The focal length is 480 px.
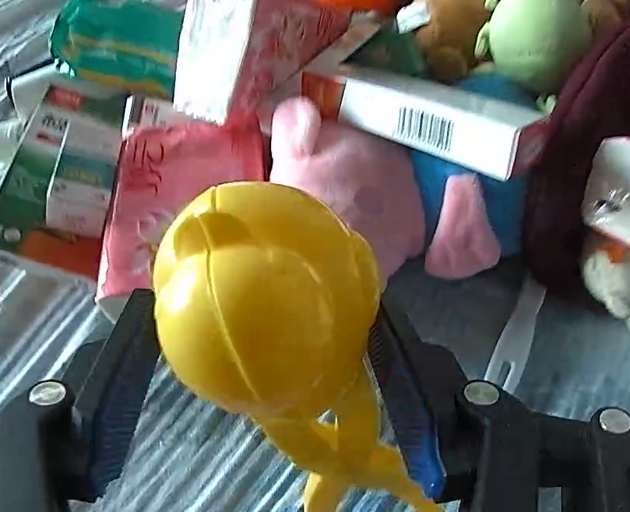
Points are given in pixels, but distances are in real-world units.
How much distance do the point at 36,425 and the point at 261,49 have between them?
22.9 centimetres

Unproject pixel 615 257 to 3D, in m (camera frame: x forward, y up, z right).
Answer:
(0.233, -0.008, 0.170)

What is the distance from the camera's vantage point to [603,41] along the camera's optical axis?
8.49 inches

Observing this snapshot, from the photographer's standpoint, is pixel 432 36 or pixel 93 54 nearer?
pixel 432 36

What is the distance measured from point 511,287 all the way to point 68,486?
0.895 feet

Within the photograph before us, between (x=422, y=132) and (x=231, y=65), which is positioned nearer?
(x=422, y=132)

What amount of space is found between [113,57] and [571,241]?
334 mm

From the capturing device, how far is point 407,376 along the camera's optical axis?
91 mm

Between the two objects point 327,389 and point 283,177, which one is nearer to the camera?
point 327,389

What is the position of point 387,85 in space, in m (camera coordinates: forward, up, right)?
(0.232, 0.086, 0.038)

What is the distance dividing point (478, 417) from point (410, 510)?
17.7 centimetres

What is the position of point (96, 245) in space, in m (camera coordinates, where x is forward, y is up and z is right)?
(0.266, 0.004, -0.130)

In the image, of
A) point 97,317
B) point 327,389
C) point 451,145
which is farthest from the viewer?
point 97,317

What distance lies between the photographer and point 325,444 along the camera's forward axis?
0.130 meters

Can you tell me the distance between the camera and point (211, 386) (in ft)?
0.308

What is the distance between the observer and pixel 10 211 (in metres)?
0.247

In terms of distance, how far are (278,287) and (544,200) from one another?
190mm

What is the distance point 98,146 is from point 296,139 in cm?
12.1

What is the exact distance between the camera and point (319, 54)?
297 millimetres

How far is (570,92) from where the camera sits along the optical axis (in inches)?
8.61

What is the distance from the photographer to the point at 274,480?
226 millimetres

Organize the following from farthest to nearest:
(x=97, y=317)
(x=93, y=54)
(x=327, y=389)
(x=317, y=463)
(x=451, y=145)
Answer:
(x=93, y=54)
(x=97, y=317)
(x=451, y=145)
(x=317, y=463)
(x=327, y=389)

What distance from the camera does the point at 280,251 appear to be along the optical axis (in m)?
0.096
